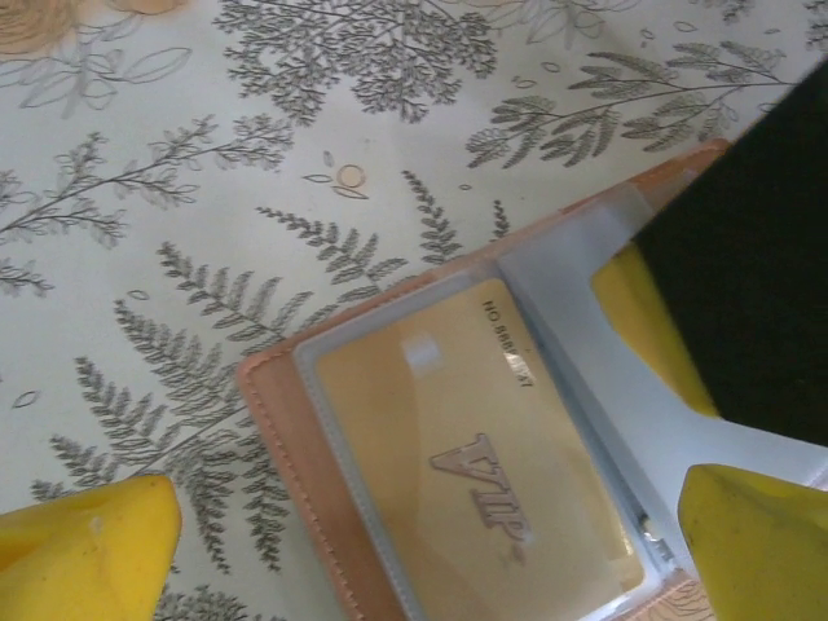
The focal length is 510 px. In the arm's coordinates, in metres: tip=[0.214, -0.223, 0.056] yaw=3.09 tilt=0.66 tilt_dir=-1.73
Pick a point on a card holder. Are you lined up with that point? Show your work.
Card holder: pixel (463, 484)
Going straight down, the gripper lands at: (415, 474)
Gap right in the image ≈ 0.012 m
Gap up in the image ≈ -0.002 m
Image right, in the arm's axes = (cos(yaw), sin(yaw)) = (cos(3.09), sin(3.09)) = (-0.999, 0.052)
Image up, in the arm's axes = (-sin(yaw), cos(yaw)) = (-0.052, -0.999)
Move = gap right * image right + gap up * image up = 0.012 * (-0.999, 0.052) + (-0.002) * (-0.052, -0.999) = (-0.012, 0.003) m
New position = tip + move = (0.214, -0.223) + (-0.012, 0.003) = (0.202, -0.220) m
Length of the move = sqrt((-0.012)^2 + 0.003^2) = 0.012 m
Lined up (within 0.02 m)? 0.012 < 0.02, so yes
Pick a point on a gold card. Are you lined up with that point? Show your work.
Gold card: pixel (498, 514)
Going straight down, the gripper lands at: (415, 474)
Gap right in the image ≈ 0.021 m
Gap up in the image ≈ -0.010 m
Image right, in the arm's axes = (cos(yaw), sin(yaw)) = (cos(3.09), sin(3.09)) = (-0.999, 0.052)
Image up, in the arm's axes = (-sin(yaw), cos(yaw)) = (-0.052, -0.999)
Move = gap right * image right + gap up * image up = 0.021 * (-0.999, 0.052) + (-0.010) * (-0.052, -0.999) = (-0.020, 0.011) m
New position = tip + move = (0.214, -0.223) + (-0.020, 0.011) = (0.194, -0.212) m
Length of the move = sqrt((-0.020)^2 + 0.011^2) = 0.023 m
Lined up (within 0.02 m)? 0.023 >= 0.02, so no
